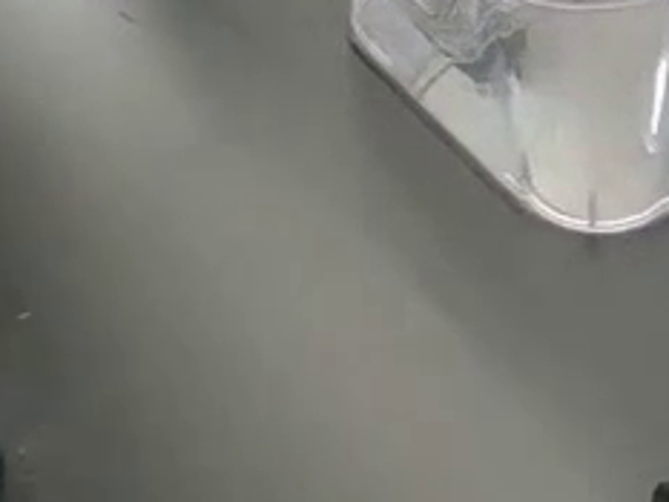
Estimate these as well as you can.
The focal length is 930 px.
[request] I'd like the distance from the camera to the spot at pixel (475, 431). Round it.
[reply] Somewhere near 26cm.
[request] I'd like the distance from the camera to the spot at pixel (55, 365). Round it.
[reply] Somewhere near 31cm.
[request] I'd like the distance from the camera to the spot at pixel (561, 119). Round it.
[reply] Somewhere near 24cm.
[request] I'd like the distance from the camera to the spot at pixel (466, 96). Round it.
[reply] Somewhere near 32cm.
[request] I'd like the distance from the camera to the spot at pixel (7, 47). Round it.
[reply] Somewhere near 40cm.
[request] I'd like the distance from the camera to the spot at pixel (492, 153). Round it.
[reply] Somewhere near 31cm.
